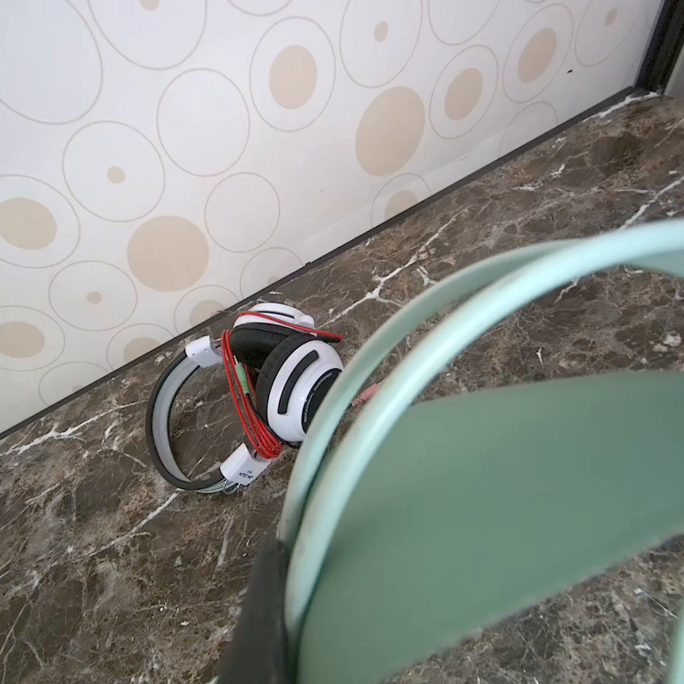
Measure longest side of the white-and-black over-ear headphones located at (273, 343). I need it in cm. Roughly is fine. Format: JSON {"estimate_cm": 22}
